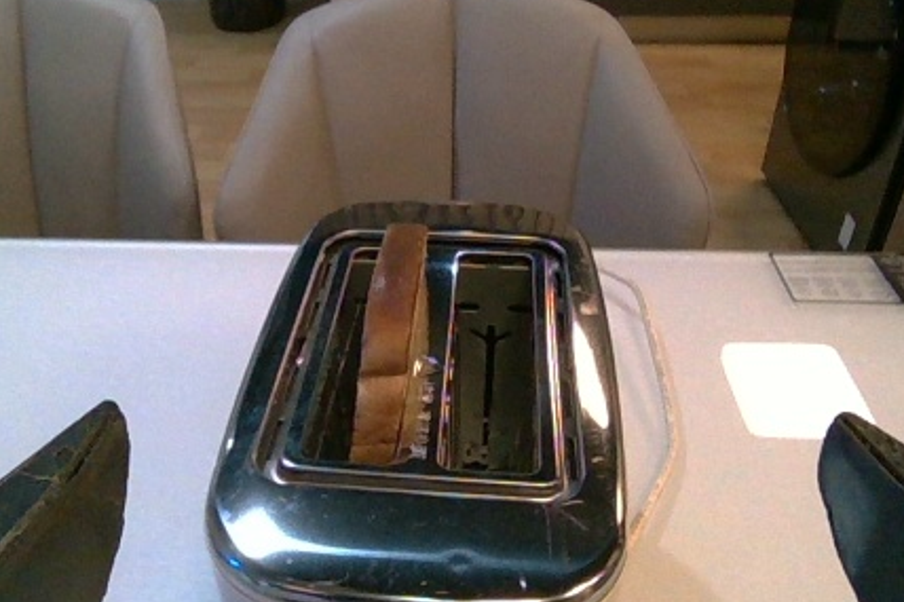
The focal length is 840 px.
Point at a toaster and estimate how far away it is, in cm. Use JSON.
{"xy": [419, 598], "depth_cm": 26.6}
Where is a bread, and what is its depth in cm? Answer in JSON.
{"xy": [391, 377], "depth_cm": 32.0}
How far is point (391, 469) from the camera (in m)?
0.30
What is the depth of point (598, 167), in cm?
88.6
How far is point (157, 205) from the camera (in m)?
0.89
